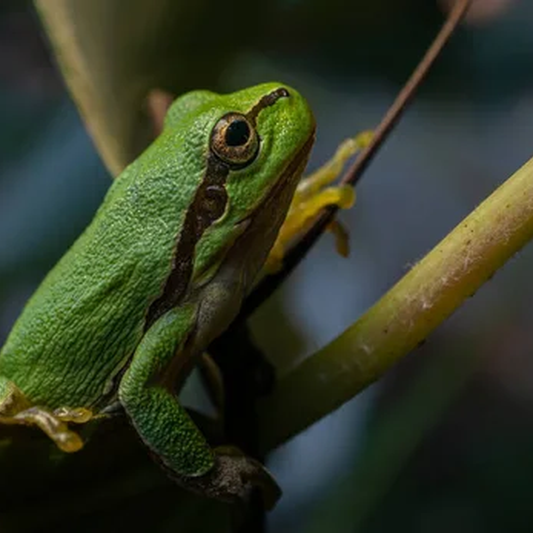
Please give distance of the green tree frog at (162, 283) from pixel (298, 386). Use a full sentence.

distance from the green tree frog at (162, 283) to pixel (298, 386) is roughly 1 inch

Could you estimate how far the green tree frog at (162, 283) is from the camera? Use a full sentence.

In this image, the depth of the green tree frog at (162, 283) is roughly 5 inches.

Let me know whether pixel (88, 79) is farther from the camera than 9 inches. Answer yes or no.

no

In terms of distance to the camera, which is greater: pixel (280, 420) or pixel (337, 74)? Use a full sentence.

As for pixel (280, 420) and pixel (337, 74), the farther away is pixel (337, 74).

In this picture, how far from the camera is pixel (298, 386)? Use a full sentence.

Judging by eye, pixel (298, 386) is 4 inches from the camera.

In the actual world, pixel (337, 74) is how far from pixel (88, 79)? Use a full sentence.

The Euclidean distance from pixel (337, 74) to pixel (88, 79) measures 2 inches.

